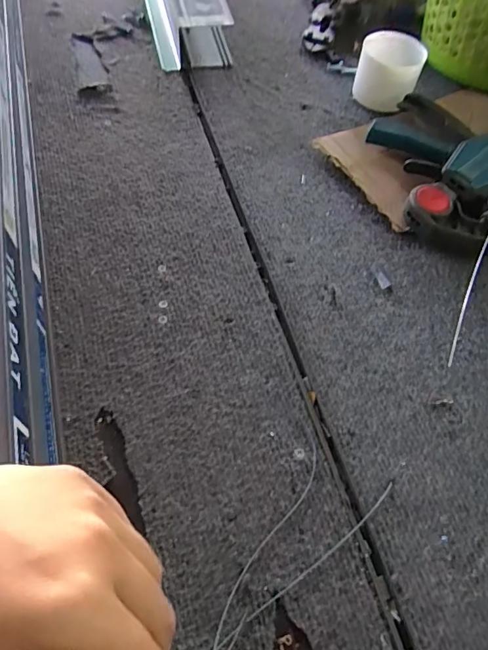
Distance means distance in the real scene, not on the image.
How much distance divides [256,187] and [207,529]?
11.97 inches

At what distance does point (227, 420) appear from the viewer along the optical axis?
1.088ft

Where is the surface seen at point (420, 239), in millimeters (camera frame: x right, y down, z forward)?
(156, -76, 425)

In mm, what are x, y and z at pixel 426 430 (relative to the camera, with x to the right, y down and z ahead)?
(127, 74, 335)

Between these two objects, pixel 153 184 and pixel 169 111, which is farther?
pixel 169 111

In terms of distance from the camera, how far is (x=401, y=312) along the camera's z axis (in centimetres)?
39.0

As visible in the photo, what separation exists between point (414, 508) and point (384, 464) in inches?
1.24

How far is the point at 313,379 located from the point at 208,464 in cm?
9.8

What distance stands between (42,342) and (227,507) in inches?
6.44

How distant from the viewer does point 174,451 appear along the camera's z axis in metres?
0.319

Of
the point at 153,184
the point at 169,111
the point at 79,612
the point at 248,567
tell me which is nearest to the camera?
the point at 79,612

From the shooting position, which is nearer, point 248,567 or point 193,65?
point 248,567

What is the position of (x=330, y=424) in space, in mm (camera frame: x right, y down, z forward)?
(60, 69, 332)

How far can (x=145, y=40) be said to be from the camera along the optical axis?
585 mm

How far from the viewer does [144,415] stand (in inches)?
13.07

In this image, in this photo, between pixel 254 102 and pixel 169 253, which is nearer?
pixel 169 253

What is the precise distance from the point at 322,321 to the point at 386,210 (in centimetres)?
14.0

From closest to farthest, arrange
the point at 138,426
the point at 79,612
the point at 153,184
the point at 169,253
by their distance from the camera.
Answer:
1. the point at 79,612
2. the point at 138,426
3. the point at 169,253
4. the point at 153,184

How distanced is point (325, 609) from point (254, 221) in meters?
0.303

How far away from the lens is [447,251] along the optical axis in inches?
16.48

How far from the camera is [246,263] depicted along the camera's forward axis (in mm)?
402

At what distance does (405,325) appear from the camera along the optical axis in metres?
0.383

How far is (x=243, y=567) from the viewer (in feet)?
0.930
